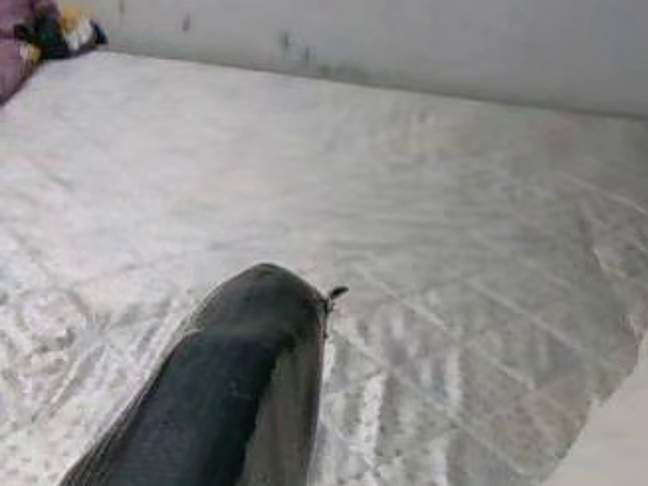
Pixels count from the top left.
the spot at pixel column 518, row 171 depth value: 1197 mm
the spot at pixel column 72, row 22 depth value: 1529 mm
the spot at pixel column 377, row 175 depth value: 1153 mm
